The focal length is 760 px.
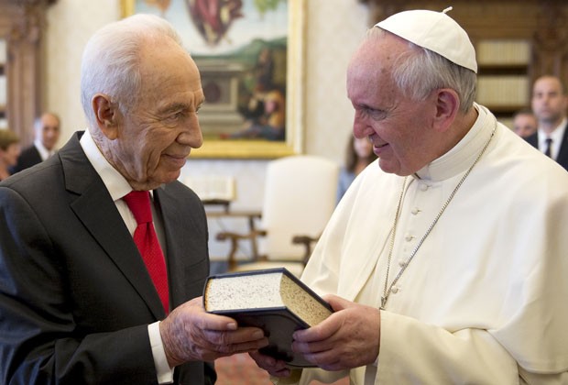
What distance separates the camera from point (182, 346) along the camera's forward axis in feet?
5.79

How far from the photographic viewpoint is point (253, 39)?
9.53 metres

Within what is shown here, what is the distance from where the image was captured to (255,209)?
9.67 m

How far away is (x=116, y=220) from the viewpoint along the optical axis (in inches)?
76.2

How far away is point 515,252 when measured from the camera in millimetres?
1929

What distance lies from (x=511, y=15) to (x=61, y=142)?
18.9 ft

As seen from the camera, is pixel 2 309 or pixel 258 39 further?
pixel 258 39

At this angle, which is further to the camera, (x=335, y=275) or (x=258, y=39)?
(x=258, y=39)

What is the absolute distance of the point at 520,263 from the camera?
1896mm

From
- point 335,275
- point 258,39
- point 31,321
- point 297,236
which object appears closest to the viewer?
point 31,321

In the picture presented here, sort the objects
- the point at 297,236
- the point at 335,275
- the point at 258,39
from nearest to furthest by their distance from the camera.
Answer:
the point at 335,275 < the point at 297,236 < the point at 258,39

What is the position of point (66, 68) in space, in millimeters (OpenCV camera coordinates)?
(-2732, -1559, 9484)

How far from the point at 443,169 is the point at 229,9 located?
25.6 ft

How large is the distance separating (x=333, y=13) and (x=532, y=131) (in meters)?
3.49

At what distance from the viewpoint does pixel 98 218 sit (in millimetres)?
1903

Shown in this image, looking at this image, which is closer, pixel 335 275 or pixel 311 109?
pixel 335 275

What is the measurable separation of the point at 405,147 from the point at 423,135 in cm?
6

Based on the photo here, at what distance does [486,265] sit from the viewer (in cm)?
195

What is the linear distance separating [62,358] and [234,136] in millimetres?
7907

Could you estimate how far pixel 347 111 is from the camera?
9570 millimetres

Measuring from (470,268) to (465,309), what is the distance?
4.6 inches

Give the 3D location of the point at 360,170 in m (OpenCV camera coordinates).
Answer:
(0.68, -0.20, 6.68)

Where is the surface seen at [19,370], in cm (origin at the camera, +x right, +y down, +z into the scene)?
(-62, 42, 176)
